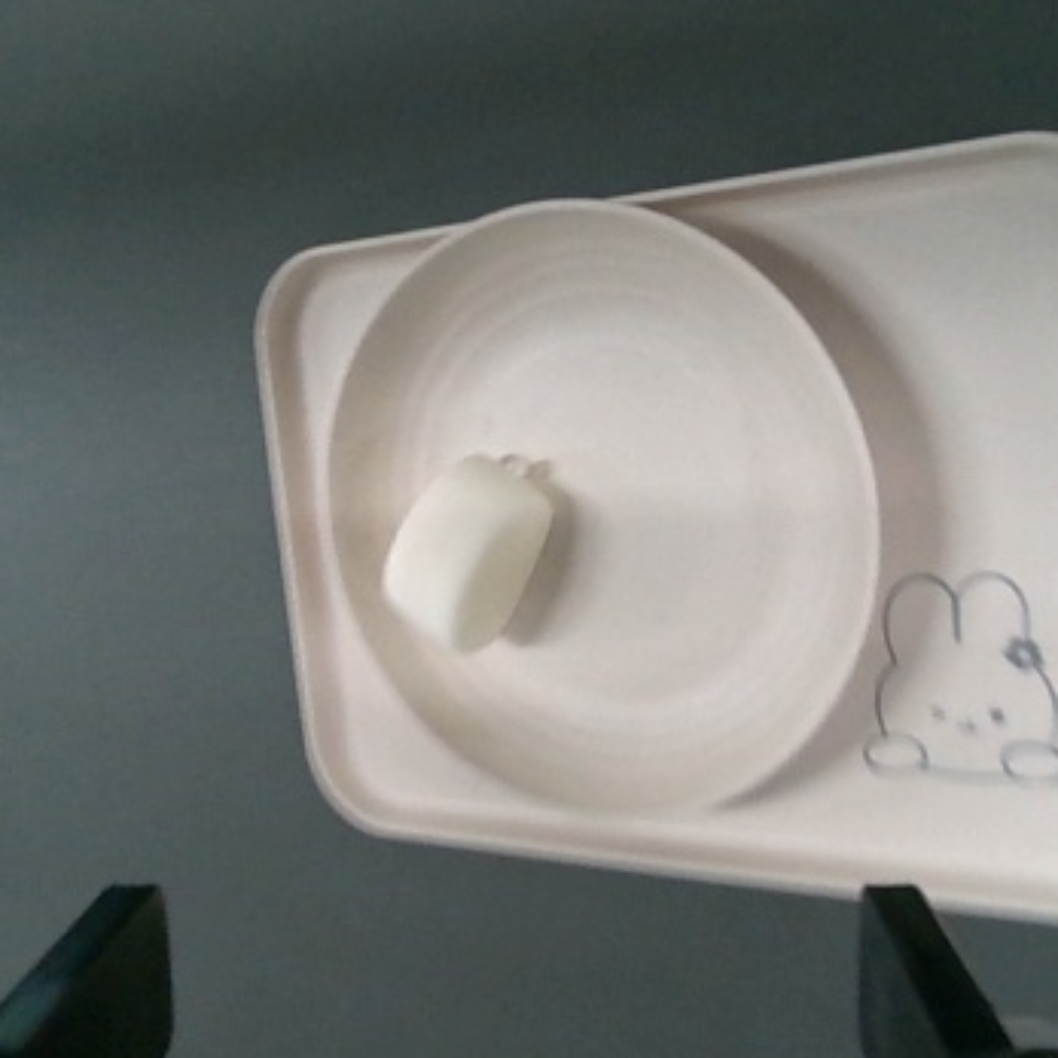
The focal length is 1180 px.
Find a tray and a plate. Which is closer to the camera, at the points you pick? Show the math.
Tray: at (992, 763), depth: about 33.9 cm
Plate: at (593, 339), depth: about 37.7 cm
Compare the depths: 33.9 < 37.7
Closer: tray
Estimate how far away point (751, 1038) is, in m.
0.392
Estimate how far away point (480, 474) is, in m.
0.373
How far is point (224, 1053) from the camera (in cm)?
50.6
